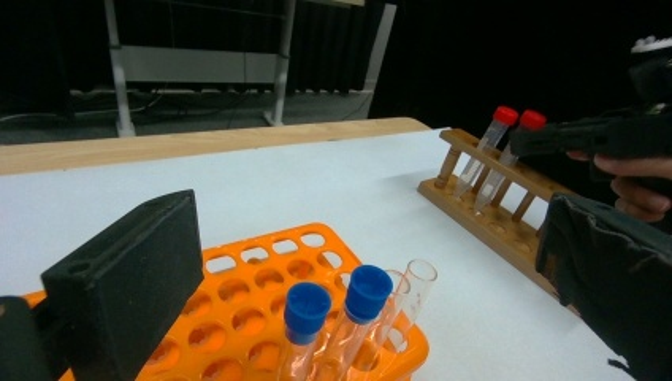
[request] Is the spot at pixel [403, 248] farther from the camera than the spot at pixel [382, 19], or is it the other way around?
[reply] Out of the spot at pixel [403, 248] and the spot at pixel [382, 19], the one further from the camera is the spot at pixel [382, 19].
[request] farther from camera: the spot at pixel [330, 102] or the spot at pixel [189, 319]?
[reply] Comparing how far the spot at pixel [330, 102] and the spot at pixel [189, 319] are from the camera, the farther is the spot at pixel [330, 102].
[request] Okay, the spot at pixel [32, 169] versus the spot at pixel [344, 75]: which one's closer to the camera?
[reply] Depth-wise, of the spot at pixel [32, 169] and the spot at pixel [344, 75], the nearer is the spot at pixel [32, 169].
[request] Tell me the distance from the viewpoint to the spot at pixel [365, 175]. No need to be exact.
[reply] The depth of the spot at pixel [365, 175] is 18 inches.
[request] Straight-line distance, the spot at pixel [32, 169] to the spot at pixel [344, 75]? No need to be exact.
[reply] Measured in 3D, the distance from the spot at pixel [32, 169] to the spot at pixel [344, 75] is 94 inches.
